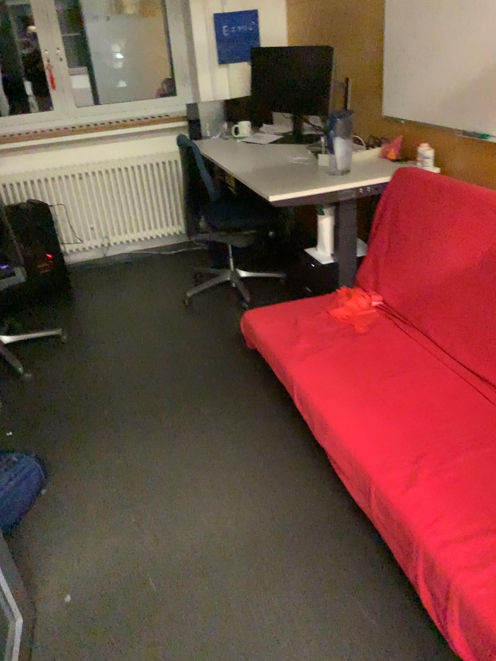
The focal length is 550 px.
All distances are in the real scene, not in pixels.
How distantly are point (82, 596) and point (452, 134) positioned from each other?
2231mm

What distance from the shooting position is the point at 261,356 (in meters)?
2.19

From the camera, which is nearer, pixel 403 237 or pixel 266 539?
pixel 266 539

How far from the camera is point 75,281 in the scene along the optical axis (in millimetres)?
3871

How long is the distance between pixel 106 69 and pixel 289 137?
4.75 ft

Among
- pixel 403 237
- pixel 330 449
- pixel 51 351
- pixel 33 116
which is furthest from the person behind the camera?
pixel 33 116

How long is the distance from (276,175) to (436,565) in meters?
1.85

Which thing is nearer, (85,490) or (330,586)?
(330,586)

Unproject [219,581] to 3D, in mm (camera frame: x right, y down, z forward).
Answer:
(-82, 771, 1644)

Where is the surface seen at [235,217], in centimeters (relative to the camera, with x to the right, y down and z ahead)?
(-7, -64, 332)

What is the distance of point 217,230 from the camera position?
3.21 metres

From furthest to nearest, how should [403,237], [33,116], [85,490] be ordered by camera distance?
[33,116] → [403,237] → [85,490]

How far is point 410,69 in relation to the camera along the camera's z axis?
252 cm

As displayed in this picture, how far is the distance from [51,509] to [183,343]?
1200 millimetres

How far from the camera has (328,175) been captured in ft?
8.04

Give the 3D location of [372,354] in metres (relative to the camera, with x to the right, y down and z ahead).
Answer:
(0.45, 0.11, 1.98)

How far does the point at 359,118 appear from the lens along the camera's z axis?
307 centimetres

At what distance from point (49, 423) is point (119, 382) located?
0.39 metres

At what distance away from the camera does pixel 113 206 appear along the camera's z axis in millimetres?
4016

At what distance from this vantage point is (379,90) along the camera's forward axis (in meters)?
2.86

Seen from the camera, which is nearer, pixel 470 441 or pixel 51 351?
pixel 470 441

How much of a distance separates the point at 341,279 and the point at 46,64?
101 inches

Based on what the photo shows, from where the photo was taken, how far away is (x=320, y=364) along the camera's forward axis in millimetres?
1948
